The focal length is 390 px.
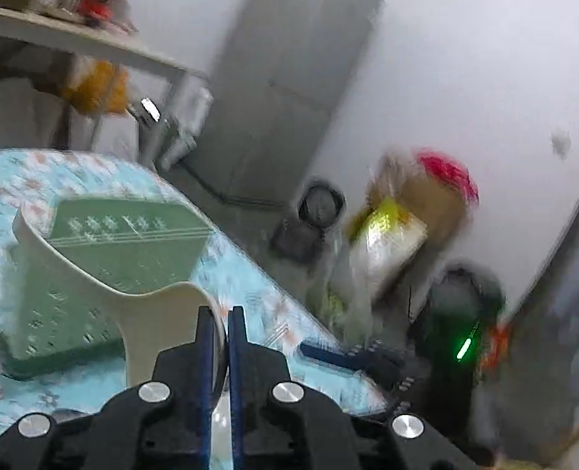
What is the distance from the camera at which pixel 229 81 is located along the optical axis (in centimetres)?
225.6

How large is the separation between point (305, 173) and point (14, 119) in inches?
75.62

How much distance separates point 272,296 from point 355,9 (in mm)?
2119

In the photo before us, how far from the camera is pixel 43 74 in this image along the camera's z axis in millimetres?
1438

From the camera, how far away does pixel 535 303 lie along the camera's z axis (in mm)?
1808

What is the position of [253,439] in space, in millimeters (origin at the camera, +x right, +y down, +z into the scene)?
(-6, 41, 70)

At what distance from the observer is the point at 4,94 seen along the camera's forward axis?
101.2 centimetres

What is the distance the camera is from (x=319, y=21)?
1931mm

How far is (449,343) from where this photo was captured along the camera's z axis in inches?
7.69

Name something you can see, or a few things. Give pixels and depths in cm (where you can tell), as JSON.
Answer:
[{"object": "beige plastic ladle", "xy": [150, 301]}, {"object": "green utensil holder", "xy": [62, 308], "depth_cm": 26.0}]

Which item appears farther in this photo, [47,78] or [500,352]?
[500,352]

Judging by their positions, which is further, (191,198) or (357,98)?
(357,98)

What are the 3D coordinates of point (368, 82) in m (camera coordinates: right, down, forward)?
(0.564, -1.006, 2.419)

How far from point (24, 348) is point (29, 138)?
128.5 centimetres

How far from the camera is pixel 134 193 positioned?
0.639 metres

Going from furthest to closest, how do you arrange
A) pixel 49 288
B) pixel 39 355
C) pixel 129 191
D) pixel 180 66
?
pixel 180 66 > pixel 129 191 > pixel 39 355 > pixel 49 288

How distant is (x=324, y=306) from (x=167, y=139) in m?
1.307

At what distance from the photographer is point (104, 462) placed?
0.173 feet
